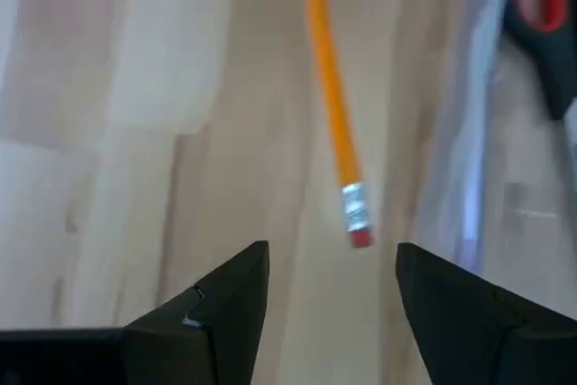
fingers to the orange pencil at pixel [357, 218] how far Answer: 4.1cm
